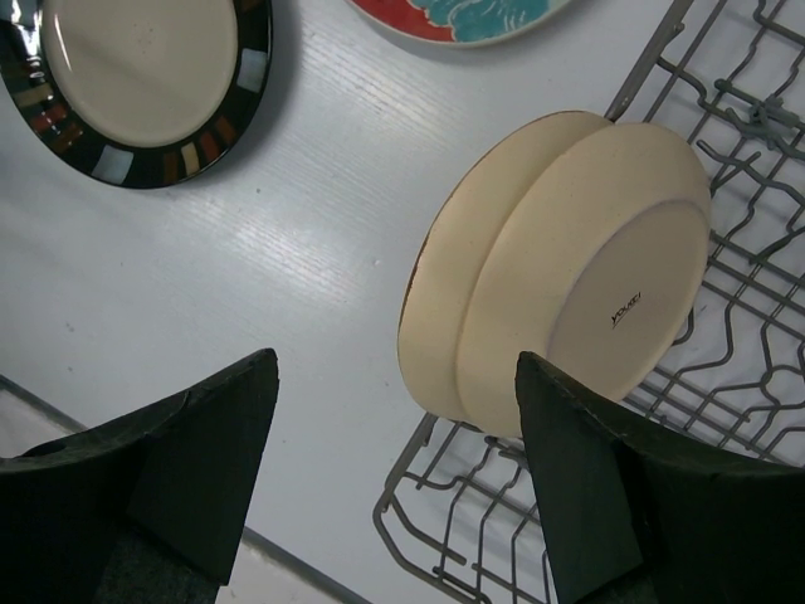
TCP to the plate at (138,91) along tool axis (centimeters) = 28
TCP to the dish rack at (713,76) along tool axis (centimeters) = 24
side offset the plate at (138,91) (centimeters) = left 21
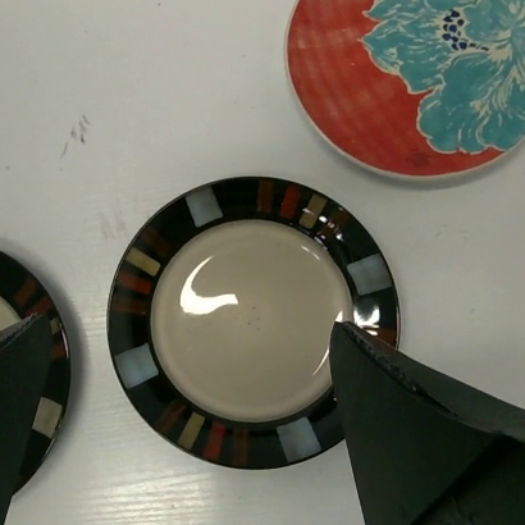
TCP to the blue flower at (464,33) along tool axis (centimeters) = 34
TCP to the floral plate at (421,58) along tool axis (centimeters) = 32
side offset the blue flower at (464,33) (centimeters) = right 22
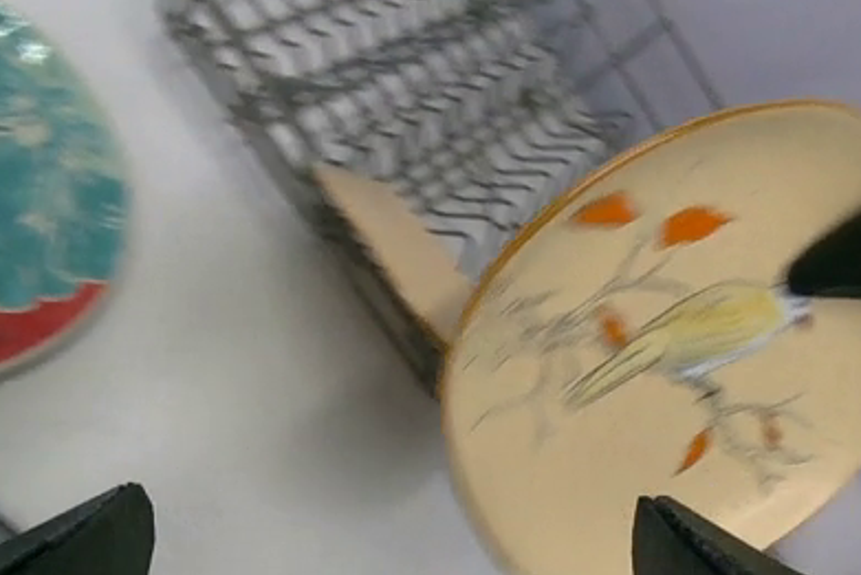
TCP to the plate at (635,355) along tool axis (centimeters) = 13
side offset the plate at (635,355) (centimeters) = right 8
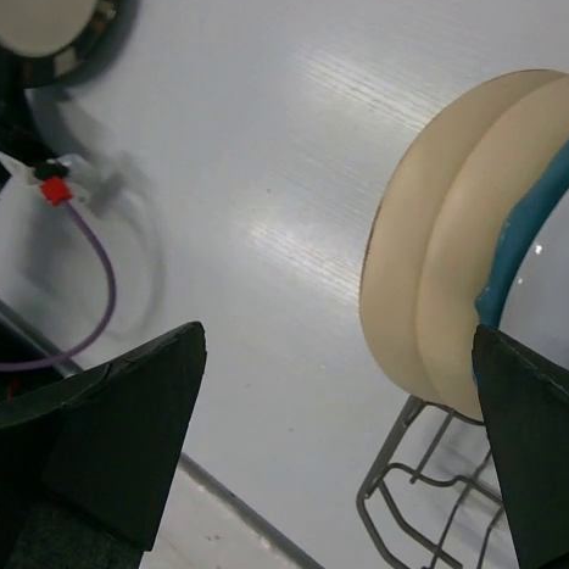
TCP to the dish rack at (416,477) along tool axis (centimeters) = 3
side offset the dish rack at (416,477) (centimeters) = right 5
